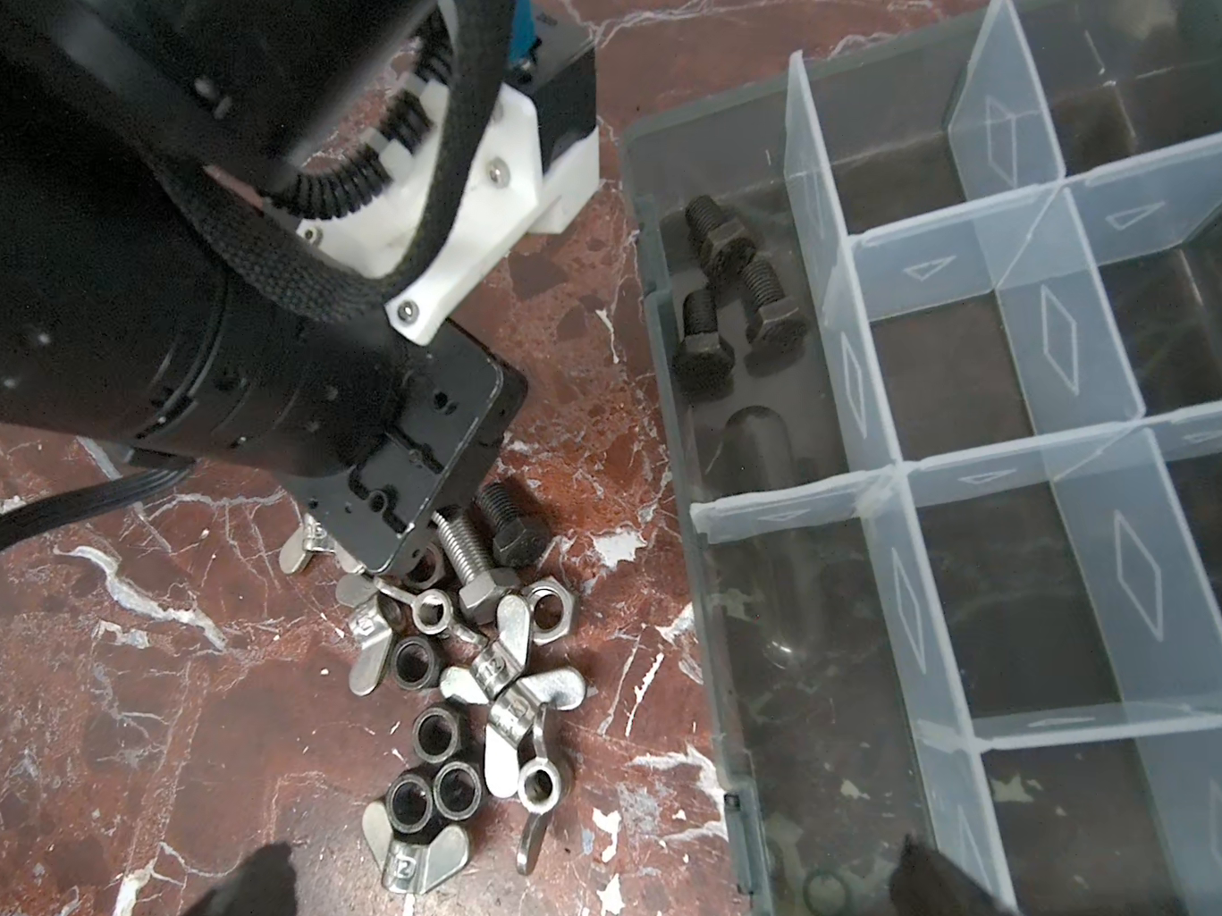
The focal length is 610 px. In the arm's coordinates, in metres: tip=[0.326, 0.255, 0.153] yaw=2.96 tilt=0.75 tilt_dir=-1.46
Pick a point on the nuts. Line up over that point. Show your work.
Nuts: at (437, 734)
Going straight down, the gripper lands at: (679, 767)
Gap right in the picture ≈ -0.098 m
Gap up in the picture ≈ 0.010 m
Picture right, in the arm's axes = (cos(yaw), sin(yaw)) = (cos(2.96), sin(2.96)) = (-0.984, 0.181)
Picture up, in the arm's axes = (-sin(yaw), cos(yaw)) = (-0.181, -0.984)
Move = gap right · picture right + gap up · picture up = -0.098 · (-0.984, 0.181) + 0.010 · (-0.181, -0.984) = (0.095, -0.028) m
Goal = tip + move = (0.326, 0.255) + (0.095, -0.028) = (0.421, 0.227) m
Distance to move = √(0.095² + (-0.028)²) = 0.099 m
Lined up before moving (within 0.02 m)? 0.099 ≥ 0.02, so no
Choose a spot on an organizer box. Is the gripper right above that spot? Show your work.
Organizer box: at (713, 658)
Going straight down, the gripper lands at: (679, 767)
Gap right in the picture ≈ 0.017 m
Gap up in the picture ≈ 0.036 m
Picture right, in the arm's axes = (cos(yaw), sin(yaw)) = (cos(2.96), sin(2.96)) = (-0.984, 0.181)
Picture up, in the arm's axes = (-sin(yaw), cos(yaw)) = (-0.181, -0.984)
Move = gap right · picture right + gap up · picture up = 0.017 · (-0.984, 0.181) + 0.036 · (-0.181, -0.984) = (-0.023, -0.032) m
Goal = tip + move = (0.326, 0.255) + (-0.023, -0.032) = (0.303, 0.223) m
Distance to move = √((-0.023)² + (-0.032)²) = 0.039 m
Lined up (within 0.02 m)? 0.039 ≥ 0.02, so no
